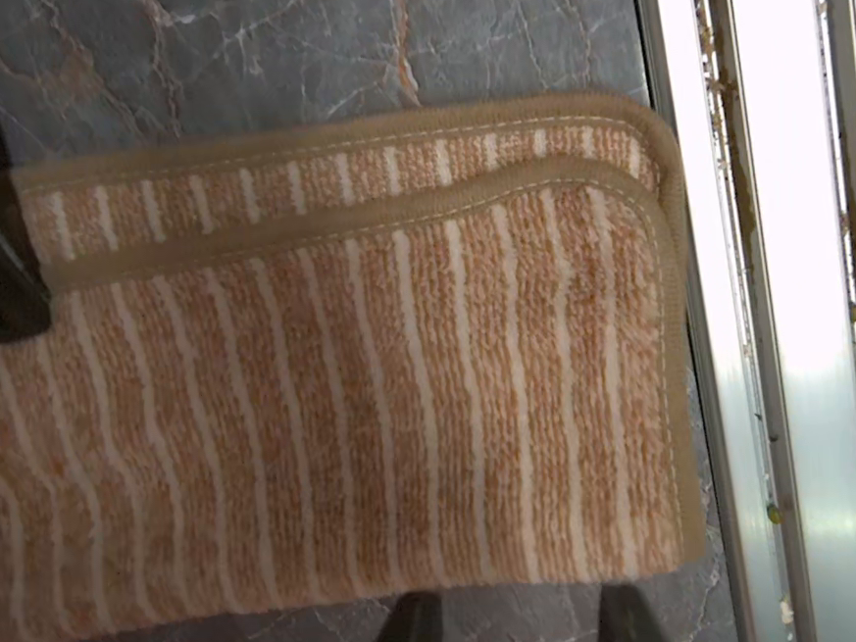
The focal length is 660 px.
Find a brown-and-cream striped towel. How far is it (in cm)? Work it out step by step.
Location: (347, 386)
Edges: (199, 146), (262, 609)
Apparent size = √((262 − 199)² + (609 − 146)²) = 467 px
Actual size ≈ 13.2 cm
Depth = focal length × actual size / apparent size = 660 × 13.2 / 467 = 18.7 cm
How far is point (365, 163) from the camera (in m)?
0.18
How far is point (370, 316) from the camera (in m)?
0.18
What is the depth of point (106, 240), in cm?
18.2
